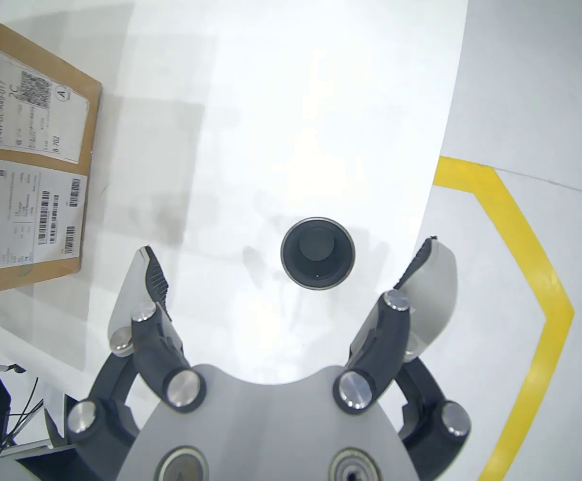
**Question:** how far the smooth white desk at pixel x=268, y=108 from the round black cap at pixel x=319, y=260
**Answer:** 16.1 centimeters.

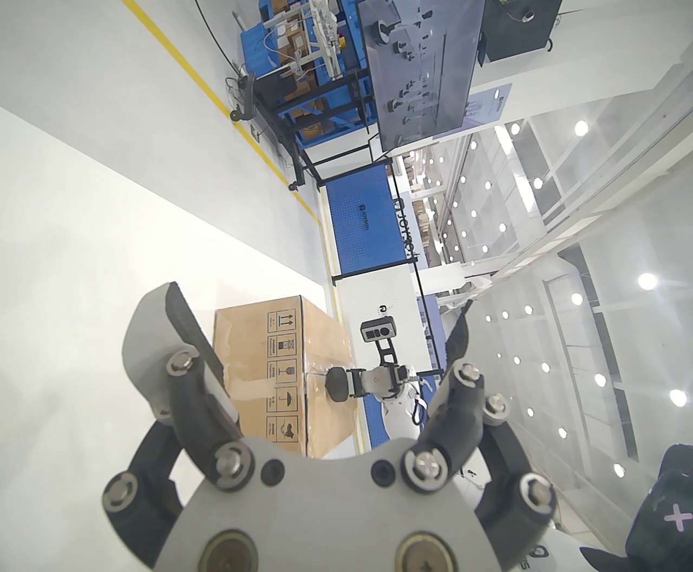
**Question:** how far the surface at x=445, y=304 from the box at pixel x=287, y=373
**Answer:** 633.1 centimeters.

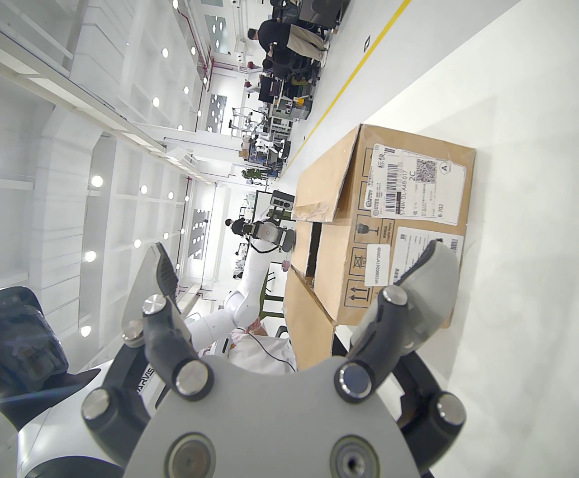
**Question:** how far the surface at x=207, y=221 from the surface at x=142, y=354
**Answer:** 771.4 centimeters.

